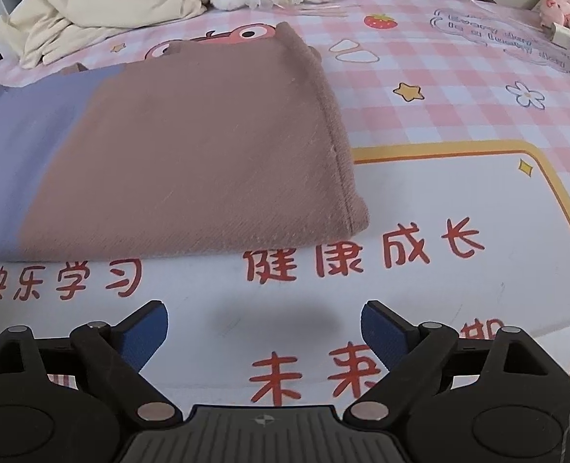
Question: Give the 3D distance separating the spot at (508, 239) and the spot at (399, 129). Use cm.
Answer: 10.7 centimetres

Question: Measure the spot at (163, 94) to the spot at (60, 255), straight line. Use cm.
Answer: 14.3 centimetres

Question: Find which of the spot at (404, 175) and the spot at (163, 94) lies farther from the camera.
Answer: the spot at (163, 94)

Question: Is the spot at (60, 255) or is the spot at (91, 67) the farther one from the camera?
Answer: the spot at (91, 67)

Question: the depth at the spot at (399, 129)? Use cm.
Answer: 24.2 centimetres

Question: The spot at (508, 239) is how far from the camera? Use cm.
Answer: 18.8 centimetres

